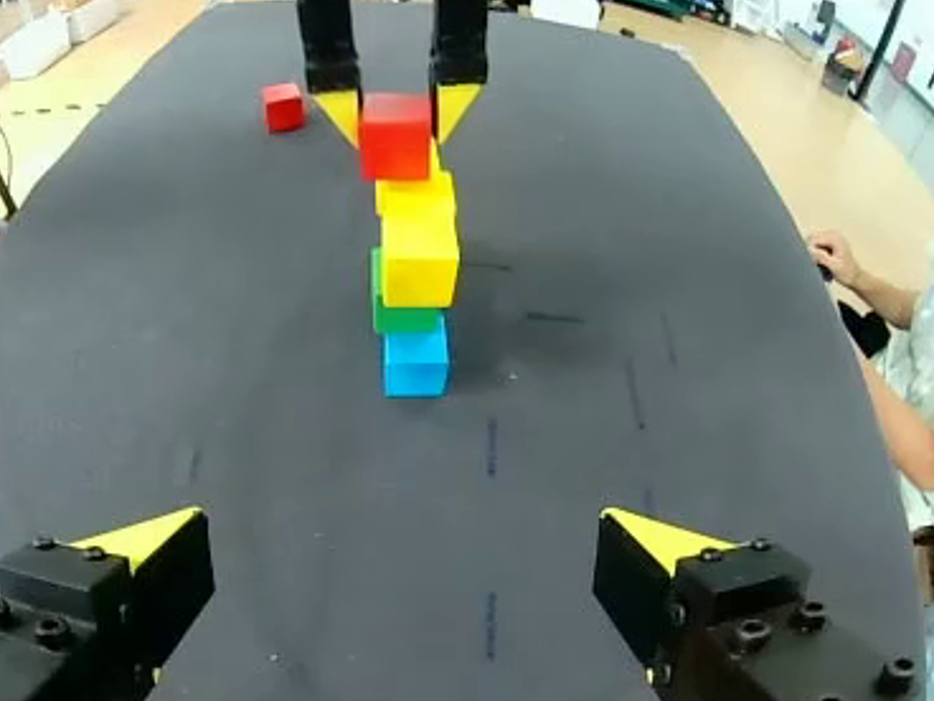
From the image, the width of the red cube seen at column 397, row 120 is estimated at 30 mm.
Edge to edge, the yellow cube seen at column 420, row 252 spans 30 mm.
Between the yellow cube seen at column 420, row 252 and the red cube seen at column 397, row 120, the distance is 58 mm.
